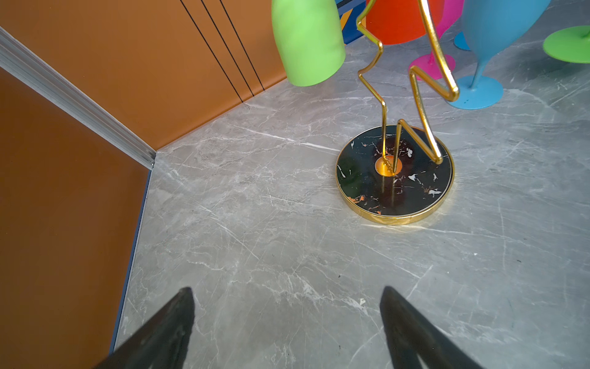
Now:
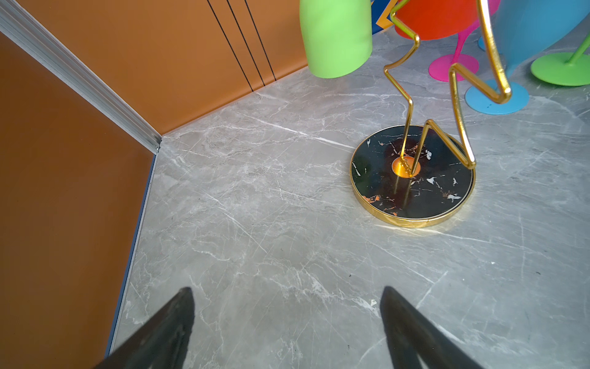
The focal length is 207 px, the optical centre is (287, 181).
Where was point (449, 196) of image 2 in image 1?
[430, 192]
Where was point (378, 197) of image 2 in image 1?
[363, 197]
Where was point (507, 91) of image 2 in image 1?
[455, 90]
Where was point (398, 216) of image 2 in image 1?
[383, 214]
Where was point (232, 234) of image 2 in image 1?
[225, 243]
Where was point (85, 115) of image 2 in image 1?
[79, 136]
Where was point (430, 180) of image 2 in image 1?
[412, 177]
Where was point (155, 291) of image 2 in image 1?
[152, 305]
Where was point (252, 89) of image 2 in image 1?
[241, 100]
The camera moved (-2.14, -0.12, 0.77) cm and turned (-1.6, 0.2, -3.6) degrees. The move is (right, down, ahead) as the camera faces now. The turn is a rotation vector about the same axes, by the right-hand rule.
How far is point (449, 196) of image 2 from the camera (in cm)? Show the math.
Match in image 1: (430, 192)
Lens distortion: small
With the camera's turn undone = (430, 192) rotated by (1.6, -0.2, 3.6) degrees = (428, 195)
Parallax in x = 428 - 449 = -21 px
Pixels from centre = 428 - 287 = 141 px
Depth = (focal length × move right - pixels from centre × move ahead) / parallax = (207 × (-2.14) - 141 × 0.77) / (-21) = (-442.98 - 108.57) / (-21) = -551.55 / (-21) = 26.3 cm
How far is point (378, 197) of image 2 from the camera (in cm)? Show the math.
Match in image 1: (363, 197)
Lens distortion: small
With the camera's turn undone = (363, 197) rotated by (1.6, -0.2, 3.6) degrees = (361, 196)
Parallax in x = 361 - 378 = -17 px
Pixels from centre = 361 - 287 = 74 px
Depth = (focal length × move right - pixels from centre × move ahead) / parallax = (207 × (-2.14) - 74 × 0.77) / (-17) = (-442.98 - 56.98) / (-17) = -499.96 / (-17) = 29.4 cm
